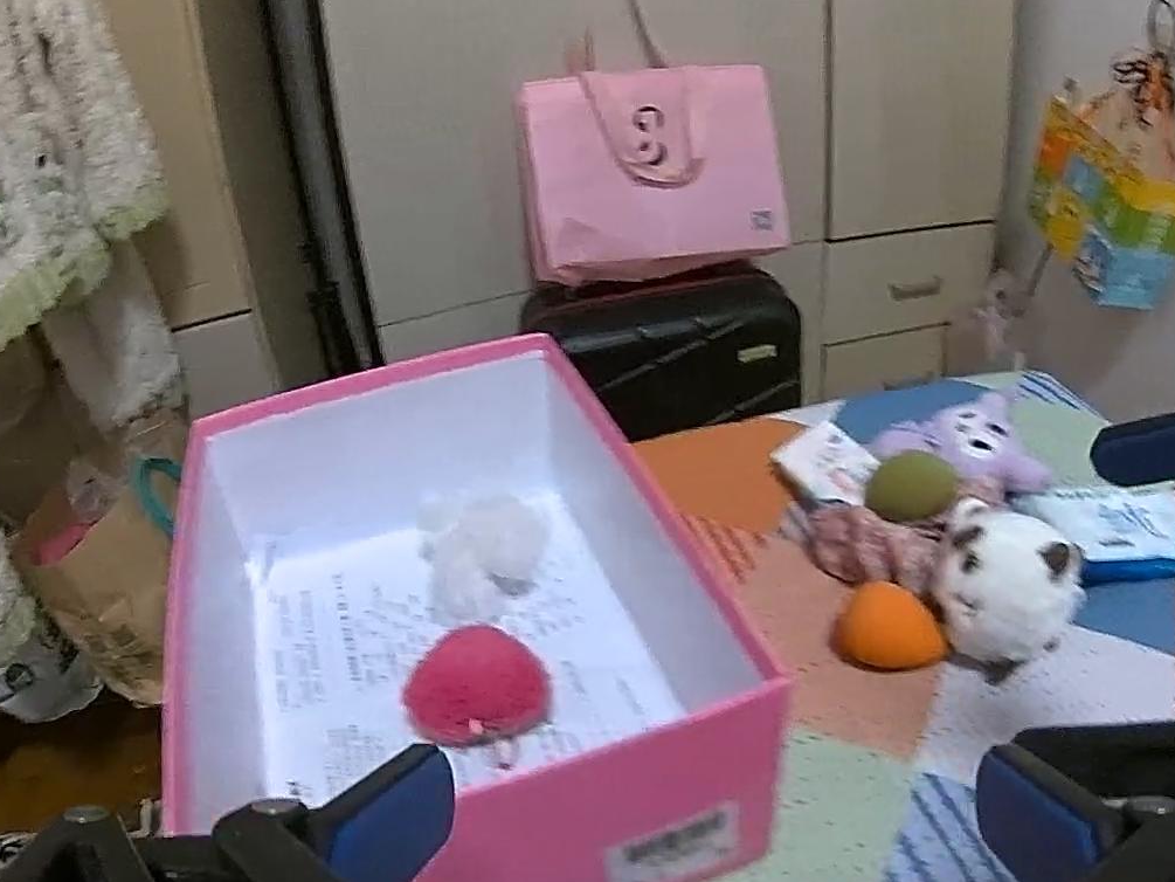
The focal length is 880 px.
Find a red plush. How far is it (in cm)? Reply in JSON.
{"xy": [482, 697], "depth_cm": 36.4}
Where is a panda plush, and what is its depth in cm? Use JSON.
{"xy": [1007, 579], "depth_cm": 38.2}
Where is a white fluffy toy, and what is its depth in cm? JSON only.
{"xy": [482, 549], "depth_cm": 43.9}
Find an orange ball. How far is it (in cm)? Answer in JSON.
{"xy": [889, 625], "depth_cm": 40.3}
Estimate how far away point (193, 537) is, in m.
0.351
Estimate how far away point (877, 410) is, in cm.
60.8
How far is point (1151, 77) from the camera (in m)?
0.902
